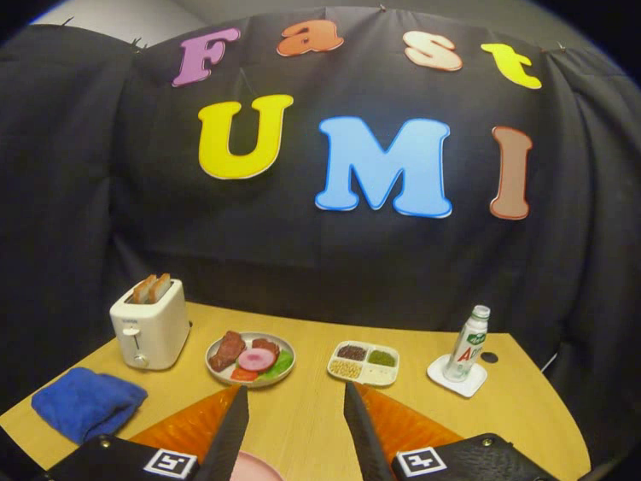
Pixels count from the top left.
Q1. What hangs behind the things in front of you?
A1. A black curtain with colourful letters

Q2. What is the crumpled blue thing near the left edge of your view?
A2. A blue cloth

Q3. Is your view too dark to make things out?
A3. No, it's lit well enough

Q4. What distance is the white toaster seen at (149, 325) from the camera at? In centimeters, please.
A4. 41.4

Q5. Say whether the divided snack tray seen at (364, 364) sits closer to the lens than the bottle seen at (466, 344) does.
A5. no

